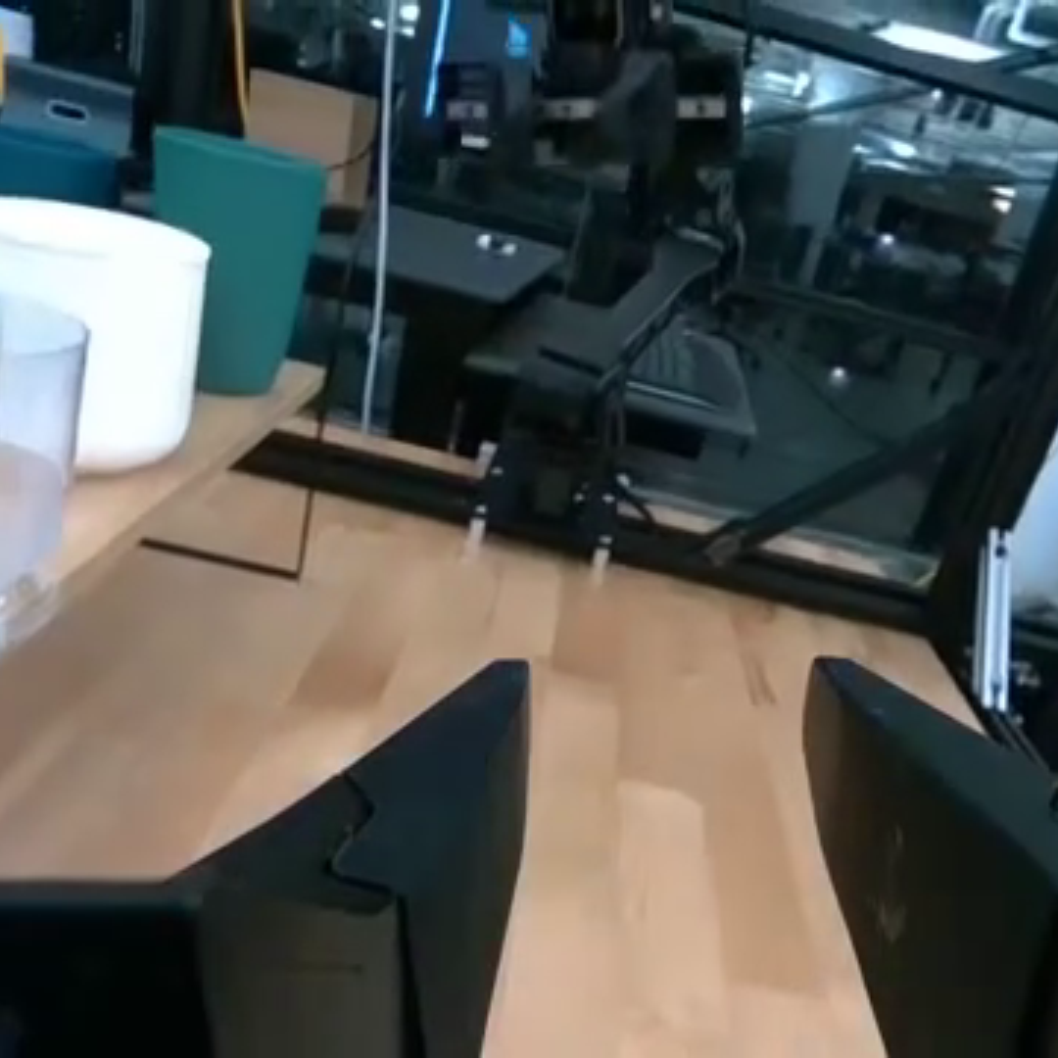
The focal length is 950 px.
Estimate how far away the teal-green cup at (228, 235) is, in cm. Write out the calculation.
Physical size ≈ 12.8 cm
Opposite edges: (203, 388), (244, 142)
Size in the image = sqrt((244 - 203)^2 + (388 - 142)^2) = 249 px
Distance = focal length * physical size / size in the image = 950 * 12.8 / 249 = 48.8 cm
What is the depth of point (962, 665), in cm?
81.1
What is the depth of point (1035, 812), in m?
0.069
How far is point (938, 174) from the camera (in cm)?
346.1
